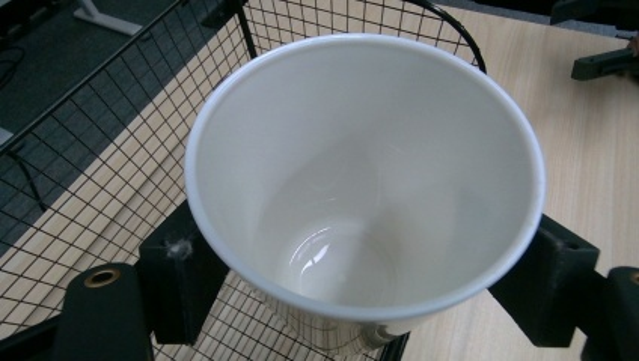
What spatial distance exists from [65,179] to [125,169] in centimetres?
102.0

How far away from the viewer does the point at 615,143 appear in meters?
0.324

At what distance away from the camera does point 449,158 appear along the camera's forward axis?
81mm

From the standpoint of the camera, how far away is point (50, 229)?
316mm

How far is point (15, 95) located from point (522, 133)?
1.984 m

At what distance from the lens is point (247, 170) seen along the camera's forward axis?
3.25 inches

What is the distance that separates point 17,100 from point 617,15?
196.5 centimetres

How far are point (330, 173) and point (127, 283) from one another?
6.7cm

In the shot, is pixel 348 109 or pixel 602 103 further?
pixel 602 103

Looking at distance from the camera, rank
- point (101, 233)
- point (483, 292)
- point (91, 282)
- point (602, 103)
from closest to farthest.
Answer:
point (91, 282), point (483, 292), point (101, 233), point (602, 103)

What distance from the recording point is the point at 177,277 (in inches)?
2.56

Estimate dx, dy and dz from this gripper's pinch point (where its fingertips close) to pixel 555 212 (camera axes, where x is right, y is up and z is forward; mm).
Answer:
(202, -21, 177)

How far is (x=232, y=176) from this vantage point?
0.249 ft

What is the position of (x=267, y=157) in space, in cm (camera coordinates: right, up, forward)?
(-1.4, 0.6, 8.8)

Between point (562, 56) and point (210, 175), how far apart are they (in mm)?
479

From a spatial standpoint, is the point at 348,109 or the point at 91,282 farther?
the point at 348,109

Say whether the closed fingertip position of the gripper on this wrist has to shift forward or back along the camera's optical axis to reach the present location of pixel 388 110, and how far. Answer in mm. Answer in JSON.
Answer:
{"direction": "back", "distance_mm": 28}

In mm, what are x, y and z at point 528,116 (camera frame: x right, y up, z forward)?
(224, 69, 349)

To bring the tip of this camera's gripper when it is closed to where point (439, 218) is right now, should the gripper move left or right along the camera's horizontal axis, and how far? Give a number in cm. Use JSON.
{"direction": "right", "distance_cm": 2.3}

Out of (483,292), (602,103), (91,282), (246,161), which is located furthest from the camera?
(602,103)

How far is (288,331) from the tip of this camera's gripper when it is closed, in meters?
0.181

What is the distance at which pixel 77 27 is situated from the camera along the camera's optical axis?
1678 millimetres

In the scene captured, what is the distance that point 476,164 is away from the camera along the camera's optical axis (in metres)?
0.073

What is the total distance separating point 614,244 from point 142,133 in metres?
0.474

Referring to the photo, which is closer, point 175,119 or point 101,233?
point 101,233

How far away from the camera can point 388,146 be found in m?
0.094

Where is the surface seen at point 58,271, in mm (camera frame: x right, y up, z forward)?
(-239, -83, 296)
